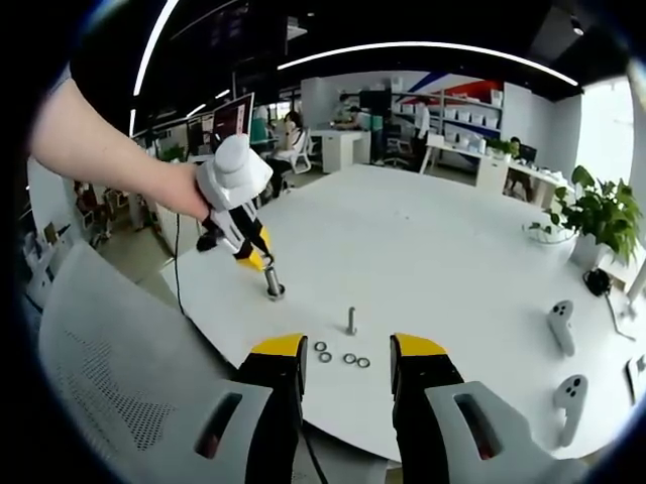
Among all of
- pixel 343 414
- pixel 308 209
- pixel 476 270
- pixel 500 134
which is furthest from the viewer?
pixel 500 134

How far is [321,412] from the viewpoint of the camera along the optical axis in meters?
0.20

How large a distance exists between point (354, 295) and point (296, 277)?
12.5 cm

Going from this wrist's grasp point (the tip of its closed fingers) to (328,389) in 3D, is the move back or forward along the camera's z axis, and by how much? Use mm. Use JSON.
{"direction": "forward", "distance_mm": 102}

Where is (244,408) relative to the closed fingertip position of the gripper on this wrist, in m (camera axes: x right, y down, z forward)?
(-0.041, -0.004, -0.082)

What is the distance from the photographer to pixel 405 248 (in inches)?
19.41

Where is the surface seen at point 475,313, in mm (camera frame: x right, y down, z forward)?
(245, 128, 315)

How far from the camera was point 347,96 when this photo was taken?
4.69m

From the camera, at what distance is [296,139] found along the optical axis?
2.52 meters

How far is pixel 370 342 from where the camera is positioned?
11.50 inches

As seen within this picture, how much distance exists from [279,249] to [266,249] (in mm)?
171

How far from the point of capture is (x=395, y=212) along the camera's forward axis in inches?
26.01

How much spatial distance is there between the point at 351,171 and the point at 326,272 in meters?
0.79

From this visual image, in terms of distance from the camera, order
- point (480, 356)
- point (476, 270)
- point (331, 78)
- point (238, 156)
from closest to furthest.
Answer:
point (238, 156), point (480, 356), point (476, 270), point (331, 78)

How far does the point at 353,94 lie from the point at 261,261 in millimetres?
5962

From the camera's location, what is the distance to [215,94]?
3.71 metres

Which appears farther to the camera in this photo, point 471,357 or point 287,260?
point 287,260

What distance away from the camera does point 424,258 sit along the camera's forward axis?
1.500 feet

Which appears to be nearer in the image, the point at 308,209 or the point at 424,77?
the point at 308,209

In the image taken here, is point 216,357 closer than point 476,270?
Yes

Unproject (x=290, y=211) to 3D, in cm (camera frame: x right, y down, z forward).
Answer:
(-16.4, -10.3, 68.7)

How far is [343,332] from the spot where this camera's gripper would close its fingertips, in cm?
20.0

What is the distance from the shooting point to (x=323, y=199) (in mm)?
764

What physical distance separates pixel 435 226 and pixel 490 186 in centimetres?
241.7

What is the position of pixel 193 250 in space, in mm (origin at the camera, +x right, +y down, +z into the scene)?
(-421, 23, 508)

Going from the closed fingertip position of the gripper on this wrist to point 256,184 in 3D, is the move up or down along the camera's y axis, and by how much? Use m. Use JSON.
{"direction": "up", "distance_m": 0.118}

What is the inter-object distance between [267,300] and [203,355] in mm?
160
